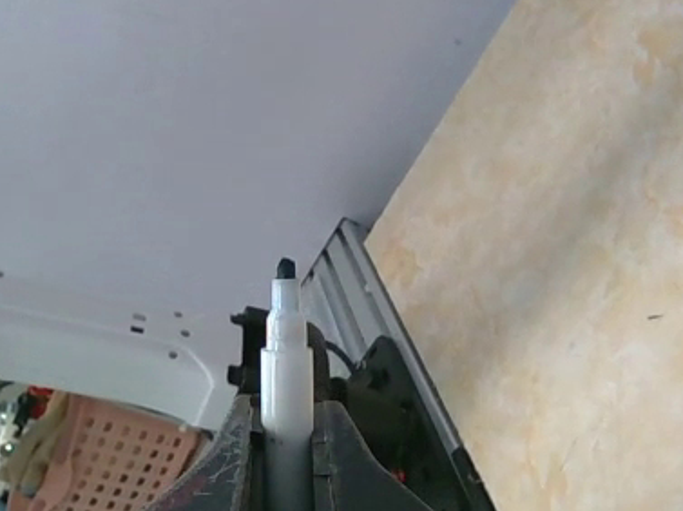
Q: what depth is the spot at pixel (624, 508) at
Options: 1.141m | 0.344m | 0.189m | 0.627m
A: 0.344m
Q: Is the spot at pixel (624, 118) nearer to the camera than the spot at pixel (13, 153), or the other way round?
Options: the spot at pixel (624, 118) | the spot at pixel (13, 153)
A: the spot at pixel (624, 118)
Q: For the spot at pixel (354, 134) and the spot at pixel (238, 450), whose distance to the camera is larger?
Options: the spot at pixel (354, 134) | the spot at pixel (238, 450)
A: the spot at pixel (354, 134)
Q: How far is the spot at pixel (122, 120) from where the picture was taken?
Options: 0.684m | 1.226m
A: 0.684m
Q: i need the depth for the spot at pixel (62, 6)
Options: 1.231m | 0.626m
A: 0.626m
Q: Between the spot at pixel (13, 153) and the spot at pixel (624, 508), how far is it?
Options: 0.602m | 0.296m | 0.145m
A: 0.602m
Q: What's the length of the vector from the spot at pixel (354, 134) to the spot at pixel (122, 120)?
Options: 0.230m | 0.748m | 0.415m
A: 0.230m
